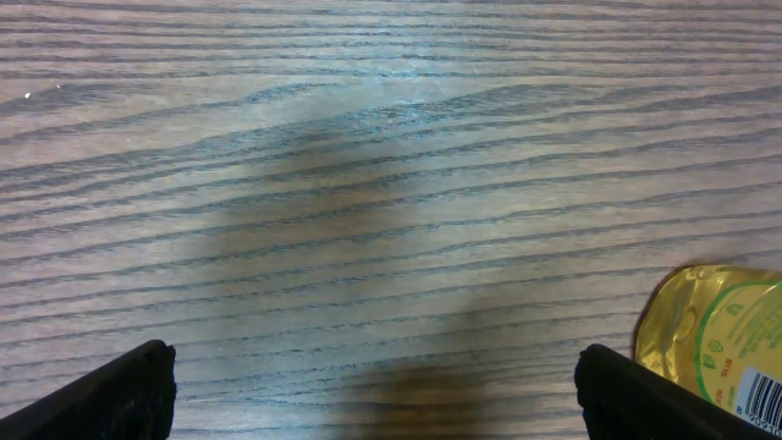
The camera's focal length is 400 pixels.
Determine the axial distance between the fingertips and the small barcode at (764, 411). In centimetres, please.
Still 1.2 cm.
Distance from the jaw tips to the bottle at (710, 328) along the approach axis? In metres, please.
Looks like 0.038 m.
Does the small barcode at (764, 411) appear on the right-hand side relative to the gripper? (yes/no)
yes
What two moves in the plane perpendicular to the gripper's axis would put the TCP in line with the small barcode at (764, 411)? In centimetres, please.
In the gripper's frame, pointing the fingers straight at the small barcode at (764, 411) calls for a shift of 11.2 cm to the right and 2.9 cm down.
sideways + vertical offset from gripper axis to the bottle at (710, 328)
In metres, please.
To line the gripper up with the bottle at (710, 328) in its own frame, it should move 0.113 m to the right and 0.021 m down.
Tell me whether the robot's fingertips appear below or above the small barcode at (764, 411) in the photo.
In the photo, the robot's fingertips are above the small barcode at (764, 411).
